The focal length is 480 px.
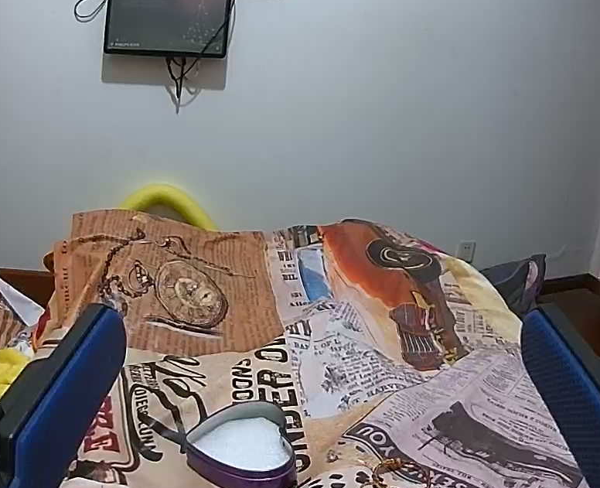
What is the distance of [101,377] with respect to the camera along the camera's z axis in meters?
0.101

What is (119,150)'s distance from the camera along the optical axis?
58.78 inches

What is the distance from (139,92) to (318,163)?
2.199 ft

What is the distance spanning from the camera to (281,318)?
817mm

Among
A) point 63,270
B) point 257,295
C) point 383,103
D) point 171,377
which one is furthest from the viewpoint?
point 383,103

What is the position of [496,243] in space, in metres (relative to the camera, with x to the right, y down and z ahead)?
(0.866, 0.014, 1.980)

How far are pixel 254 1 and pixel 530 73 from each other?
3.839ft

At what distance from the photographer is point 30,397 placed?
0.078m

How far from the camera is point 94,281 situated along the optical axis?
2.281ft

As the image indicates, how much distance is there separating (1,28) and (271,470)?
5.204 feet

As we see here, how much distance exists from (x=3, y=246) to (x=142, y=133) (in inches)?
27.08

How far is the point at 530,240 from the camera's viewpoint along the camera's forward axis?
202.7 centimetres

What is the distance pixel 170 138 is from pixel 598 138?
6.342 feet

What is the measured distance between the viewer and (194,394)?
0.488m

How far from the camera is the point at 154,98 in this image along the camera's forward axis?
57.53 inches

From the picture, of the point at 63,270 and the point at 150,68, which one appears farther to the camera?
the point at 150,68

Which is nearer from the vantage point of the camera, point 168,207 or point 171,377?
point 171,377

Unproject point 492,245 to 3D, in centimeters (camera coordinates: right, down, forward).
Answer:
(84.5, 2.4, 197.6)

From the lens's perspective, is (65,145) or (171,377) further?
(65,145)

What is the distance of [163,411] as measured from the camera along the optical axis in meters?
0.461

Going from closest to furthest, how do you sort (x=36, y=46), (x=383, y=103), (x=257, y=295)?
1. (x=257, y=295)
2. (x=36, y=46)
3. (x=383, y=103)

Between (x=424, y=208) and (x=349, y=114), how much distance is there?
492 mm

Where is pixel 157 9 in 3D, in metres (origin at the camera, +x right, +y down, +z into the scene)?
(-0.453, -0.708, 1.294)
